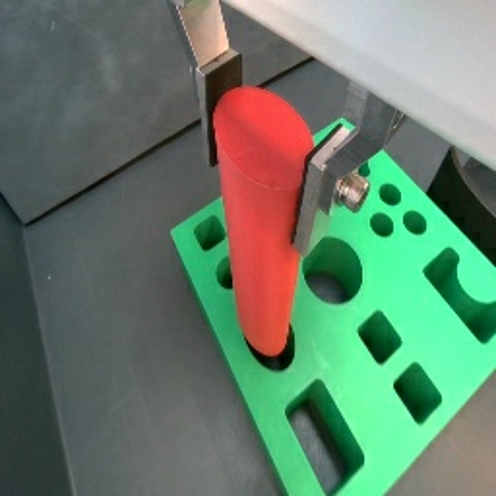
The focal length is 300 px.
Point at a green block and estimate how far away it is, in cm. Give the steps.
Position in the image: (380, 372)
Endpoints: (233, 377), (487, 261)
Size in pixels = √((487 - 233)² + (377 - 261)²) = 279 px
True size ≈ 23.3 cm
Depth = focal length × true size / size in pixels = 300 × 23.3 / 279 = 25.1 cm
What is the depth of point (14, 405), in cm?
24.2
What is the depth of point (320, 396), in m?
0.245
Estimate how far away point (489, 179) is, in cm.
34.7
